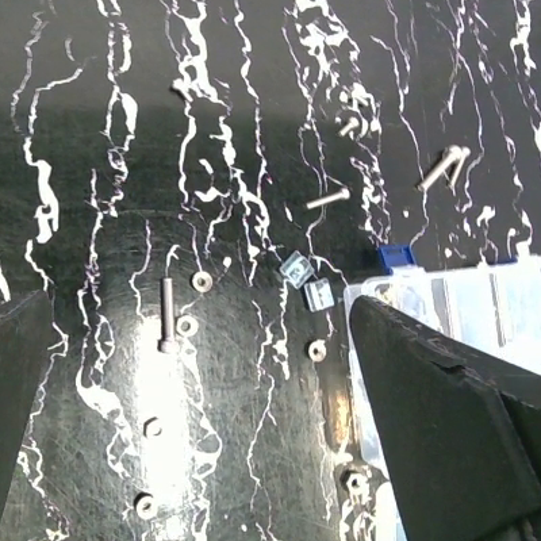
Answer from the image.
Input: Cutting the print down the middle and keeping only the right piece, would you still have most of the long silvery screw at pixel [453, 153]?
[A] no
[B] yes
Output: [B] yes
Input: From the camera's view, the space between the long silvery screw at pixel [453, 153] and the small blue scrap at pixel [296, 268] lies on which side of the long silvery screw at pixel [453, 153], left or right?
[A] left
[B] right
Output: [A] left
